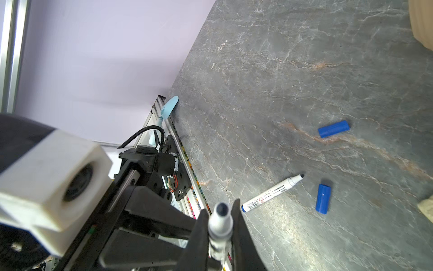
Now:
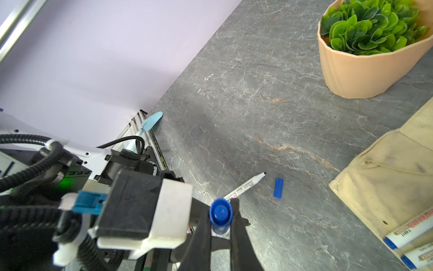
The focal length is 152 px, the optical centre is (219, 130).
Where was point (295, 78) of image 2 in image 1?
[354, 23]
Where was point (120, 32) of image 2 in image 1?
[115, 11]
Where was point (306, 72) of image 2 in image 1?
[376, 7]
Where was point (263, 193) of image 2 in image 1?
[300, 201]
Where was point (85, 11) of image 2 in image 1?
out of view
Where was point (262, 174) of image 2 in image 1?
[298, 177]
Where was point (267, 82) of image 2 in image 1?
[303, 39]
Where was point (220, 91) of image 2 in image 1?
[238, 63]
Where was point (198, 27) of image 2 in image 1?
out of view
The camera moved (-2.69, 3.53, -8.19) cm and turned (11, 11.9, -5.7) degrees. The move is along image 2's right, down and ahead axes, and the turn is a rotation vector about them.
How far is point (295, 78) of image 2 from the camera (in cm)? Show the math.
Match in image 1: (354, 23)
Lens distortion: small, but non-square pixels can throw off triangulation
Depth by eye ≈ 36.2 cm
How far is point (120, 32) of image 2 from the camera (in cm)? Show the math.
Match in image 1: (115, 11)
Lens distortion: small, but non-square pixels can throw off triangulation
Depth by eye ≈ 49.7 cm
